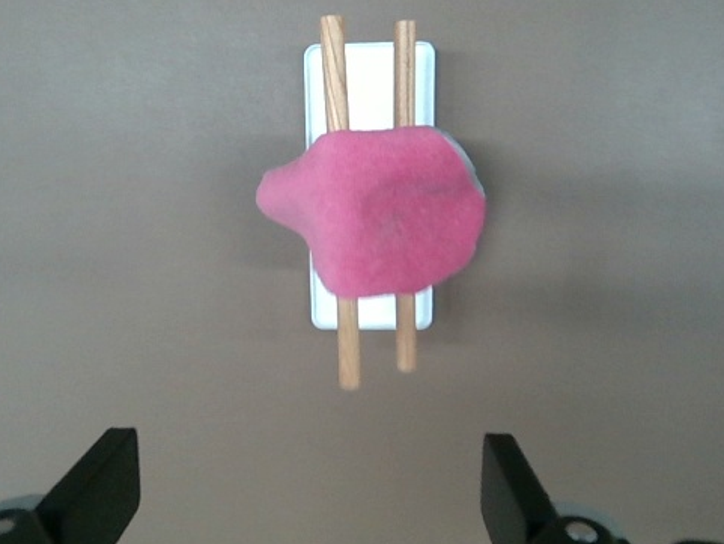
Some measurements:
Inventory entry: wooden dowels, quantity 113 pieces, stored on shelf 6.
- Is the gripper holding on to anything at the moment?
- No, nothing.
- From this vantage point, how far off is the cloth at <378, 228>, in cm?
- 37.7 centimetres, roughly.
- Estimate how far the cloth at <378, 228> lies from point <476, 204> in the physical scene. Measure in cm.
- Roughly 8.7 centimetres in a straight line.
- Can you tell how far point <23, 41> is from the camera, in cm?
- 48.0 centimetres or so.
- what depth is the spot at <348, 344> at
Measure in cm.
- That's 39.7 centimetres.
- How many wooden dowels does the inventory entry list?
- The entry lists 113 pieces.
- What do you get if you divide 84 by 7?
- 12
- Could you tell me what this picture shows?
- A pink, soft-looking item lies across two wooden sticks on top of a white rectangular object, with two black gripper fingers at the bottom edge of the view.
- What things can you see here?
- A pink fuzzy item, two wooden sticks, a white rectangular object, and black gripper fingers.
